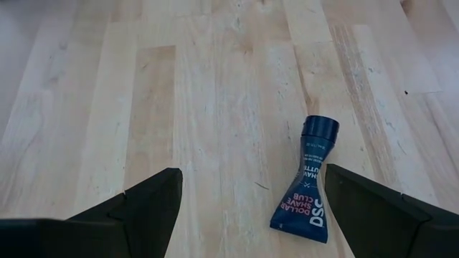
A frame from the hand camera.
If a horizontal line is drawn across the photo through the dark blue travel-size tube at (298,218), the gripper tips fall above it.
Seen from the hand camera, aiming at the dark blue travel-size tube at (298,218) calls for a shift down.
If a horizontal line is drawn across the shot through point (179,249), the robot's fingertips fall above it.
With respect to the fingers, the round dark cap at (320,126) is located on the right.
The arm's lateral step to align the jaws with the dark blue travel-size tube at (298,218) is 4 cm to the right.
